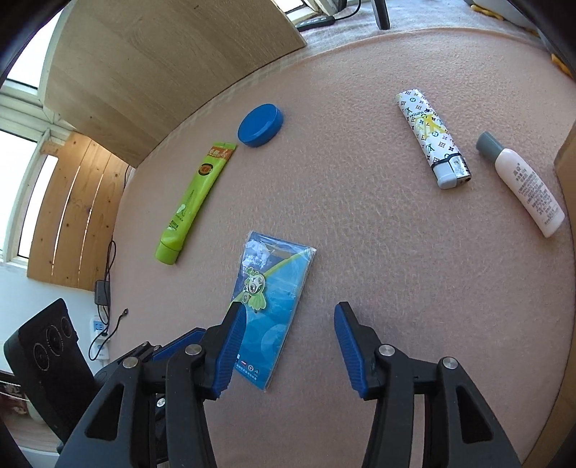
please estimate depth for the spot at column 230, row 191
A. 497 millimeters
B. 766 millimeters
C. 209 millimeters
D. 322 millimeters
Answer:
C.
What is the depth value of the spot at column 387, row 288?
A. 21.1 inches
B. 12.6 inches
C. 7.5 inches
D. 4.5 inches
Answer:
D.
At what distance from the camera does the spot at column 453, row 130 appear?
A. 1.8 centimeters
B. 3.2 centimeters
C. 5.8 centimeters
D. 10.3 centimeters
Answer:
D.
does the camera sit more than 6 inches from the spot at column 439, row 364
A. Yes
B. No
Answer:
B.
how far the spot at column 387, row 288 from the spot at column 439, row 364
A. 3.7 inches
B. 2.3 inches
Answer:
B.
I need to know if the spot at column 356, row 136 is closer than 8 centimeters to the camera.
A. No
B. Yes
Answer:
A.
